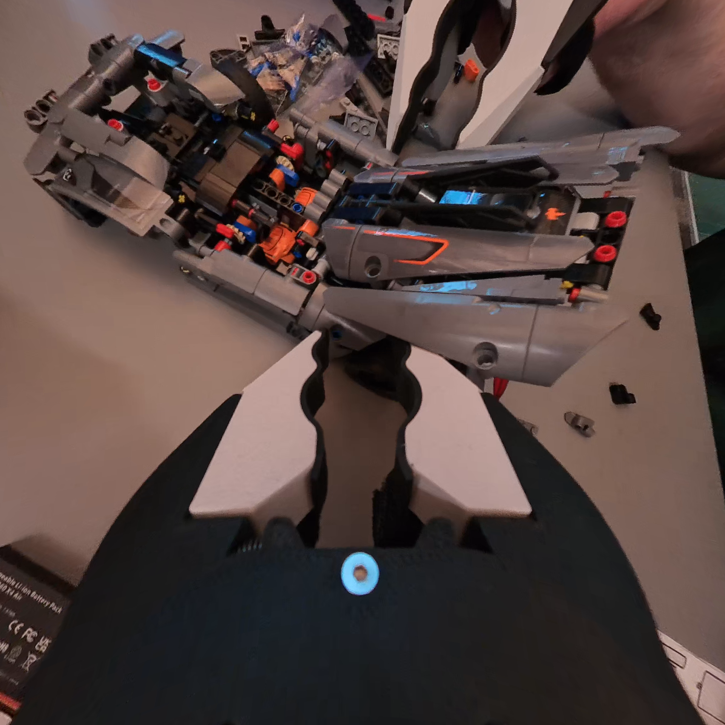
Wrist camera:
How far is point <12, 412> from me, looking through this camera? Tell me briefly.
Answer:
I'd say 15.5 centimetres.
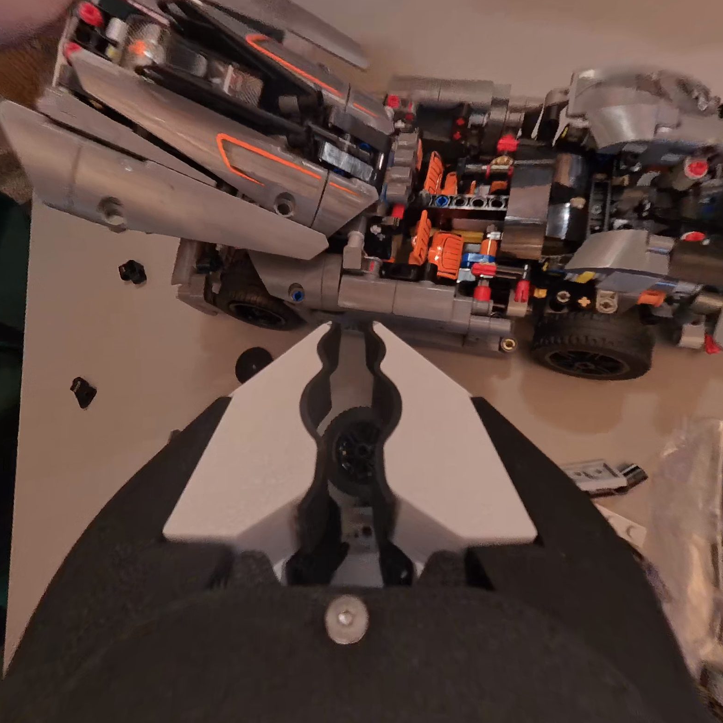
How far is point <644, 197> from me, looking through this camera? Tell me briefly.
Answer:
I'd say 15.4 centimetres.
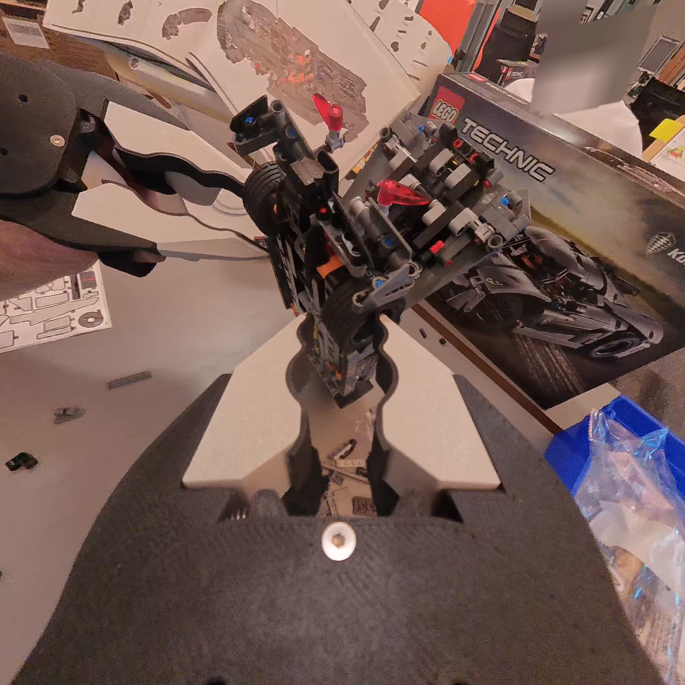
How far is point <177, 111> from me, looking through this camera? Tell me briefly.
Answer:
I'd say 42.9 centimetres.
